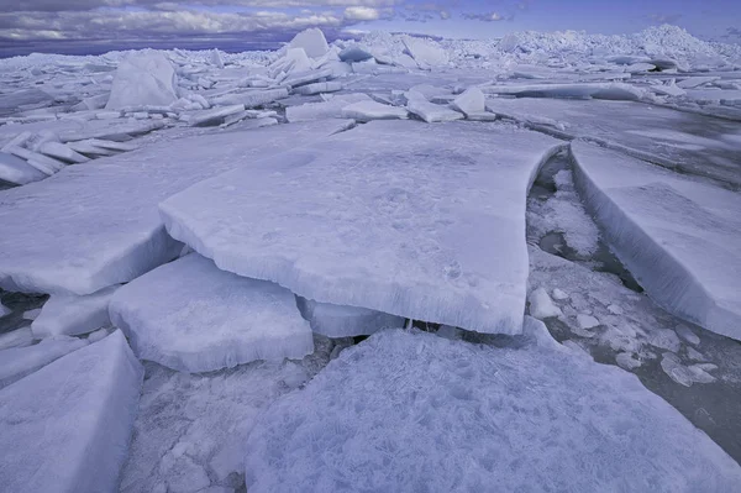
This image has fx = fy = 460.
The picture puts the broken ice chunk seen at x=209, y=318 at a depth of 218 centimeters.
